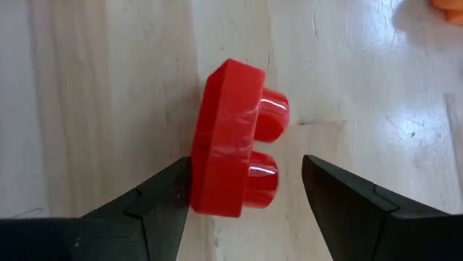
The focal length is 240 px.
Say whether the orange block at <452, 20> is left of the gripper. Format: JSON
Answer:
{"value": false}
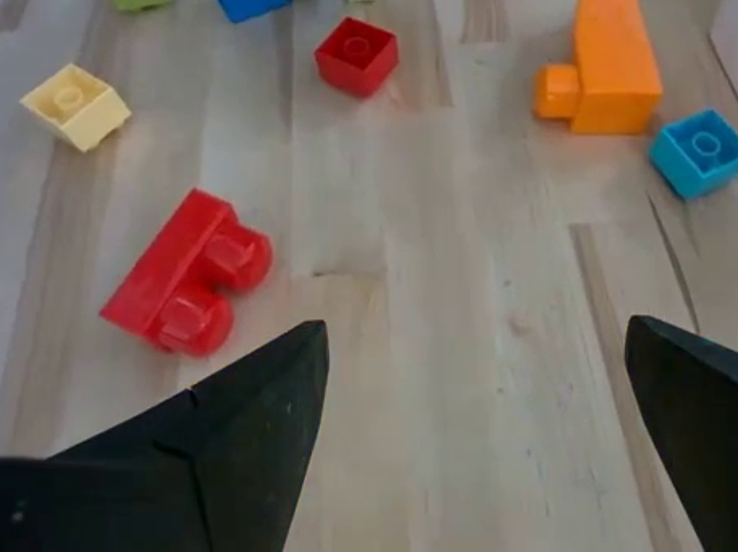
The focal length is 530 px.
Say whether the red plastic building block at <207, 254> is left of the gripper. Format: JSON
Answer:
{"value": true}
